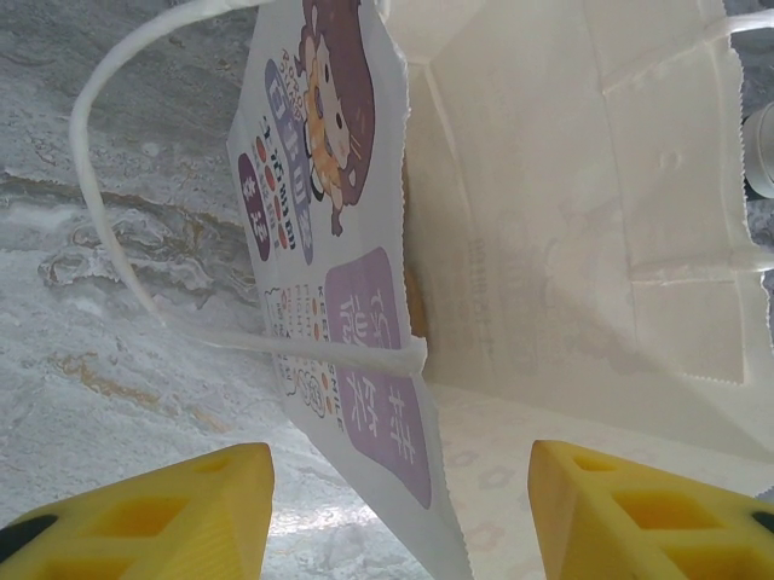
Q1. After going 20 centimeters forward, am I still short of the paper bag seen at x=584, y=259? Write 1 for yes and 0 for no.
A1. 0

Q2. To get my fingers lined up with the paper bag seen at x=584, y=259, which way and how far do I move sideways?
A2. That's 8.4 centimeters right.

